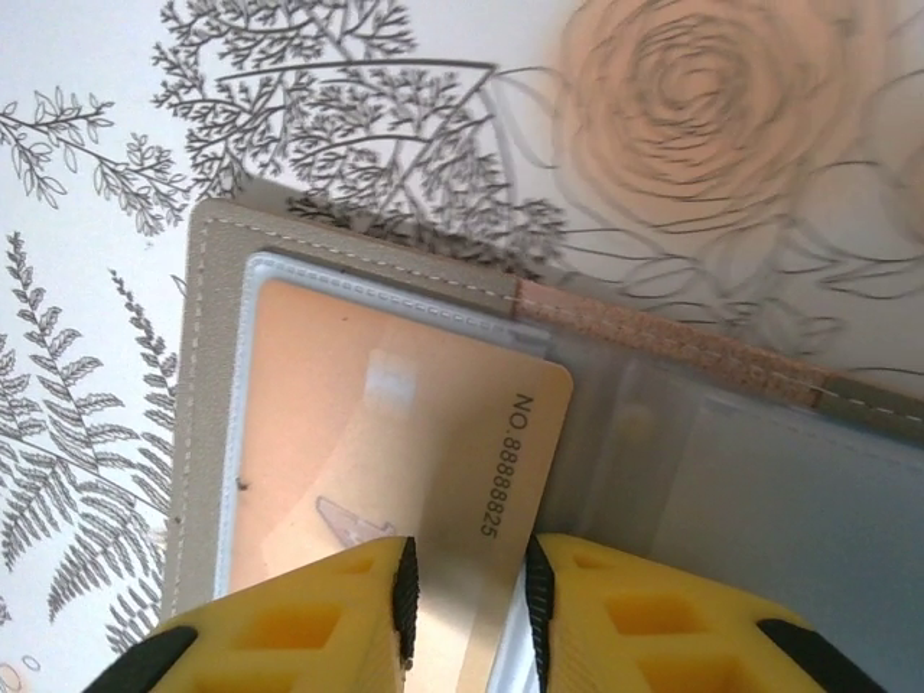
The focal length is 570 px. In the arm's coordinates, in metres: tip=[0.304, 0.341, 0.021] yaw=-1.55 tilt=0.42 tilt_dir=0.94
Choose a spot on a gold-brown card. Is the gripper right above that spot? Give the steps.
Gold-brown card: at (376, 419)
Spot straight below the gripper: (473, 560)
Error right in the picture ~ -0.014 m
Error up in the picture ~ 0.024 m
Picture right, in the arm's axes = (cos(yaw), sin(yaw)) = (cos(-1.55), sin(-1.55)) = (0.021, -1.000)
Picture up, in the arm's axes = (-sin(yaw), cos(yaw)) = (1.000, 0.021)
Move = error right * picture right + error up * picture up = -0.014 * (0.021, -1.000) + 0.024 * (1.000, 0.021) = (0.024, 0.015) m
New position = tip + move = (0.304, 0.341) + (0.024, 0.015) = (0.328, 0.356) m
Length of the move = sqrt(0.024**2 + 0.015**2) = 0.028 m
Lined up (within 0.02 m)? 0.028 >= 0.02, so no
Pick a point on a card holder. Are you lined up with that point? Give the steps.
Card holder: at (751, 491)
Spot straight below the gripper: (473, 560)
Error right in the picture ~ 0.040 m
Error up in the picture ~ 0.019 m
Picture right, in the arm's axes = (cos(yaw), sin(yaw)) = (cos(-1.55), sin(-1.55)) = (0.021, -1.000)
Picture up, in the arm's axes = (-sin(yaw), cos(yaw)) = (1.000, 0.021)
Move = error right * picture right + error up * picture up = 0.040 * (0.021, -1.000) + 0.019 * (1.000, 0.021) = (0.020, -0.040) m
New position = tip + move = (0.304, 0.341) + (0.020, -0.040) = (0.324, 0.301) m
Length of the move = sqrt(0.020**2 + (-0.040)**2) = 0.045 m
Lined up (within 0.02 m)? 0.045 >= 0.02, so no
